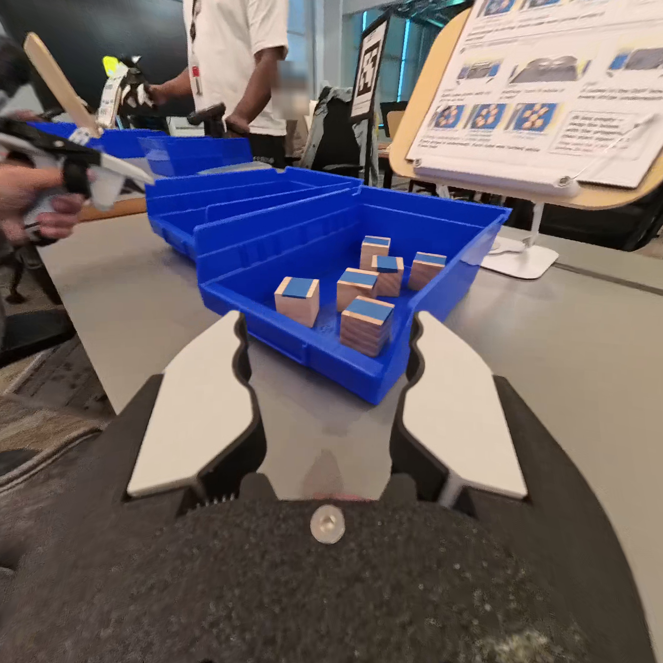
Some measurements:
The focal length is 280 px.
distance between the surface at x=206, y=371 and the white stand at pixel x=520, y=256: 0.548 metres
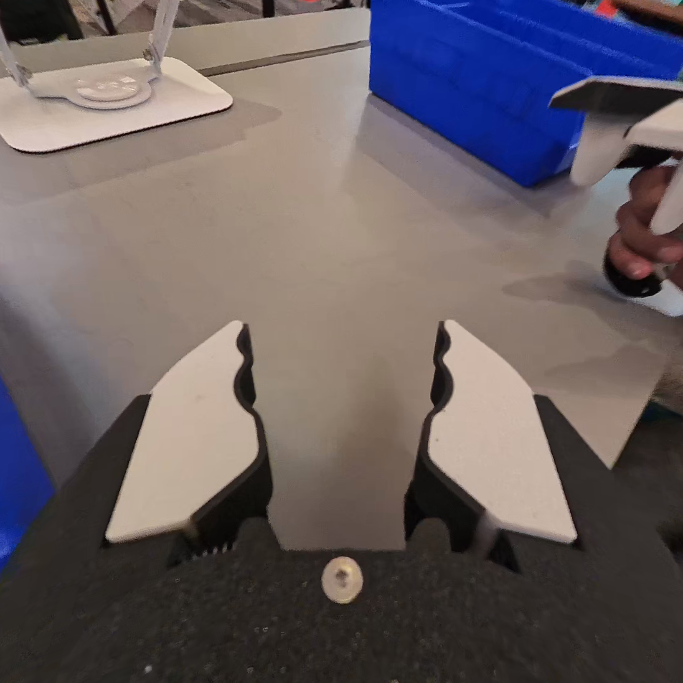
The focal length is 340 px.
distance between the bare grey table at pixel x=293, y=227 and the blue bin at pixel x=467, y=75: 0.248 metres
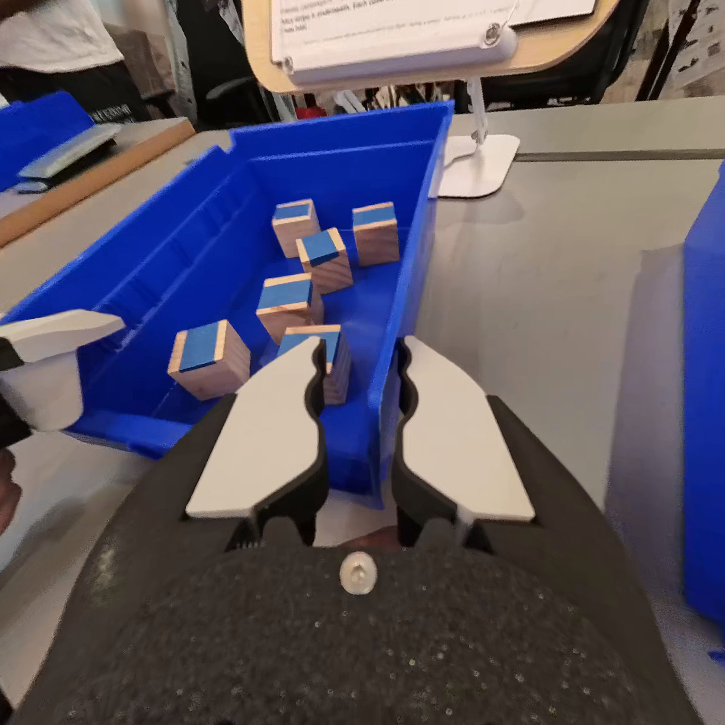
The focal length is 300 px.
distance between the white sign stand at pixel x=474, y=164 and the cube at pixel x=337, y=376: 0.357 metres
